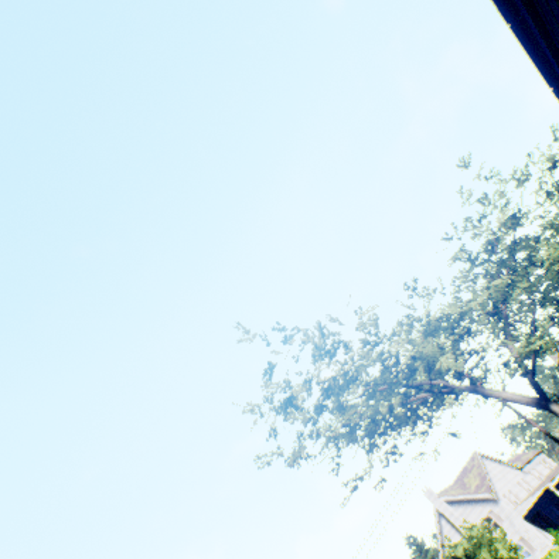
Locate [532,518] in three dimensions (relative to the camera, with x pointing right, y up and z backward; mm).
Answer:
(26781, -25226, -46098)

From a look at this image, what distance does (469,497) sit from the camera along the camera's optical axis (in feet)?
160

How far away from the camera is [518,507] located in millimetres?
45383

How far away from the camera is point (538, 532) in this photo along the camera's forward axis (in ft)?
145

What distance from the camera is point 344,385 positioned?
17.0 m

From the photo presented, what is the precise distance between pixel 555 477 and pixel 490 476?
23.2 ft

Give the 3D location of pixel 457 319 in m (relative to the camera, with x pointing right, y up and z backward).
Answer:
(7.46, -1.70, -18.46)

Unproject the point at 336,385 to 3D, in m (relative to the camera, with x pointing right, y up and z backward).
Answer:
(2.10, -3.85, -16.07)

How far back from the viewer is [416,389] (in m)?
18.4

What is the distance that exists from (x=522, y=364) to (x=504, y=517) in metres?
40.6

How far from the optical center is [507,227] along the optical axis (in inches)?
739

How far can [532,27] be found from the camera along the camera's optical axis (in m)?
7.26

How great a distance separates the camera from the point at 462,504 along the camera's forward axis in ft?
162

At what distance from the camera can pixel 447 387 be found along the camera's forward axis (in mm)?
18589
